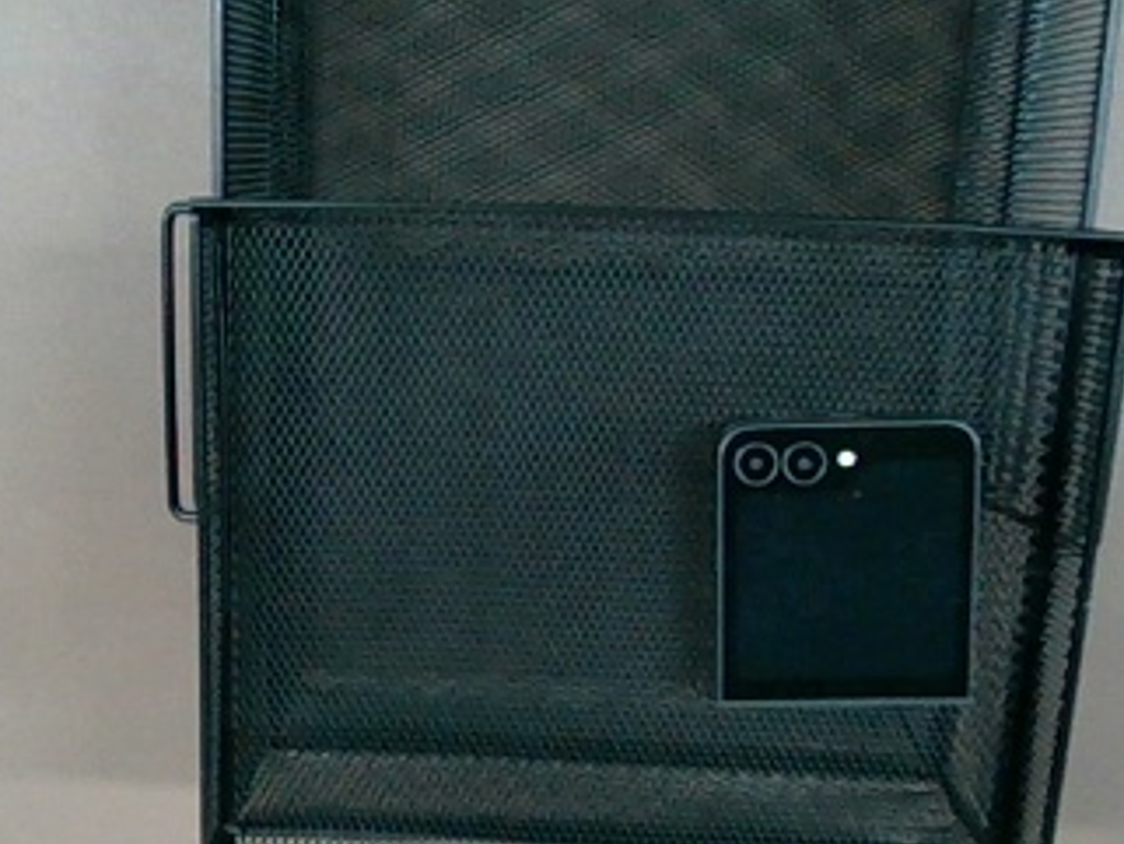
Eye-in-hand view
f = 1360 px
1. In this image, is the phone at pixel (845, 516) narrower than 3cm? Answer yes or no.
no
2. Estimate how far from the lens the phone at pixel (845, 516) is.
I'd say 0.376m.
